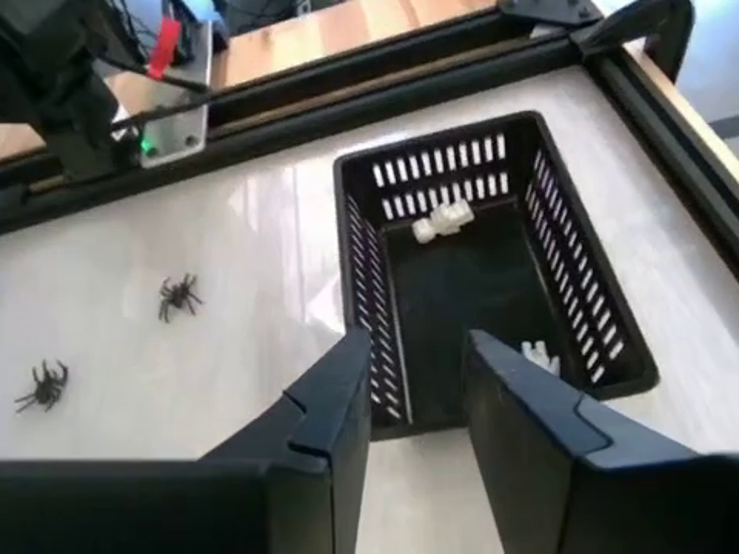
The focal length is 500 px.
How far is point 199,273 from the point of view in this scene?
327 mm

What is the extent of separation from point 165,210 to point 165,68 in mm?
138

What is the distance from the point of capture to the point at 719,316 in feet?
0.766

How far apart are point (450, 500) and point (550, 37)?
31.2cm

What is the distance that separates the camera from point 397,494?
0.737 ft

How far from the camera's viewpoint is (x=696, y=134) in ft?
0.915

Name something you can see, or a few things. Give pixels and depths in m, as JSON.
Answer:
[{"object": "black basket", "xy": [491, 293], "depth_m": 0.262}]

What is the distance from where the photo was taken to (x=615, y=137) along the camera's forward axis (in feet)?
1.013

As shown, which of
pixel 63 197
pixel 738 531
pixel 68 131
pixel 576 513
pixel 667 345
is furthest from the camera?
pixel 63 197

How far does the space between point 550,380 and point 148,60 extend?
0.417m

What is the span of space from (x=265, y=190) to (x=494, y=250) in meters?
0.170

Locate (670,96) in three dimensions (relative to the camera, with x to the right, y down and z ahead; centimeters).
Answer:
(19.3, -11.6, 31.4)

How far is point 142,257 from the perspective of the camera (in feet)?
1.139

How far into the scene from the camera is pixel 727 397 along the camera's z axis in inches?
8.41

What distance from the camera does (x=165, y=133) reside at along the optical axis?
1.239 ft

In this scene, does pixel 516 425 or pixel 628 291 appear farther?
pixel 628 291

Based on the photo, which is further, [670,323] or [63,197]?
[63,197]

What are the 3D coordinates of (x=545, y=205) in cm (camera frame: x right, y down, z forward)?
(9.1, -3.7, 25.6)
